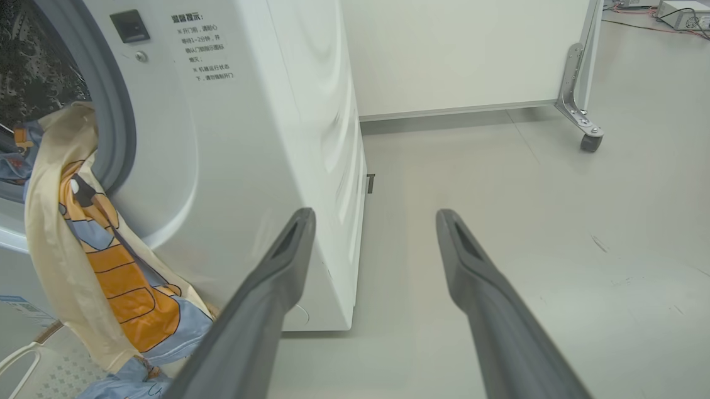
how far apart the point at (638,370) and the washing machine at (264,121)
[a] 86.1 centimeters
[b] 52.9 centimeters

b

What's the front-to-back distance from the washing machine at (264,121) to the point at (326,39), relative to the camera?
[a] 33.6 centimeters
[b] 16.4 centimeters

b

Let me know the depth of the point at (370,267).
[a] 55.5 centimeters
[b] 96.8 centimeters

a

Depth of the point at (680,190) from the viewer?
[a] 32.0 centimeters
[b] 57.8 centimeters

b

